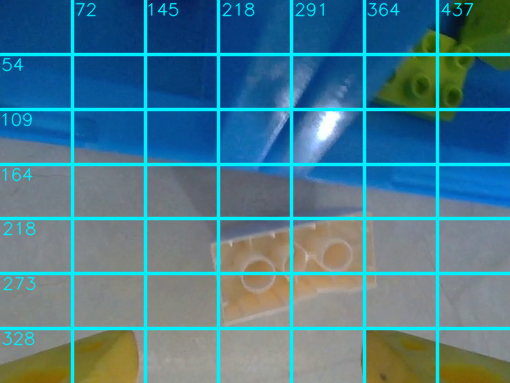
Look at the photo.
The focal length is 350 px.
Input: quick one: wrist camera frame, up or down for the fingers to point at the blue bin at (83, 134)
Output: up
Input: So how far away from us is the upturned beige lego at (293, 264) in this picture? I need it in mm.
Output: around 134 millimeters
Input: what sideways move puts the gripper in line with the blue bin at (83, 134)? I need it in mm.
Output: 38 millimeters left
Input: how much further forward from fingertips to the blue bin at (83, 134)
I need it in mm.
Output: around 11 millimeters
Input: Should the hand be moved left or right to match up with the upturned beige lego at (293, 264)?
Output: right
